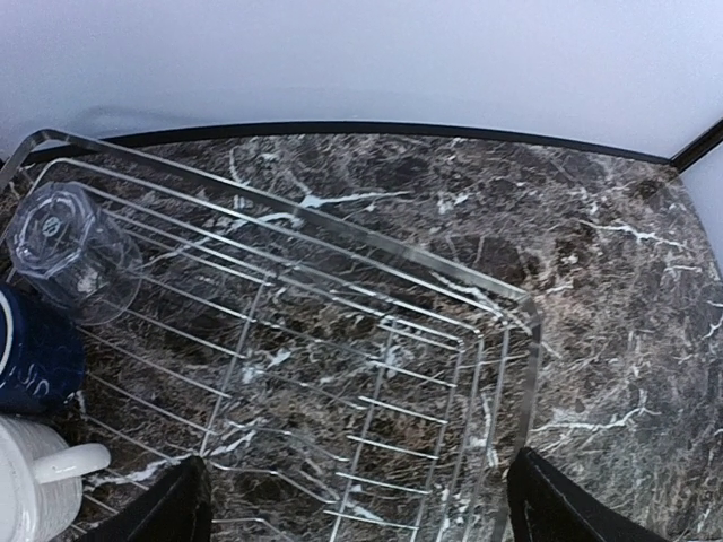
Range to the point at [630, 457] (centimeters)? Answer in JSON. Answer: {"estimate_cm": 33.2}
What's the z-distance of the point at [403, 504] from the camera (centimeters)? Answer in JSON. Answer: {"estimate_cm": 27.8}
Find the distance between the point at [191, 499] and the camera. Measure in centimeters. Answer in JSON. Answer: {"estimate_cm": 7.9}
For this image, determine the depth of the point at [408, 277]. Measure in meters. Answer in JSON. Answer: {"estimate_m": 0.354}
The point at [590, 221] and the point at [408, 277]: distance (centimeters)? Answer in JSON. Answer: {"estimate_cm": 28.6}
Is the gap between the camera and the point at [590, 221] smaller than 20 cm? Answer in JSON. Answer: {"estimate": false}
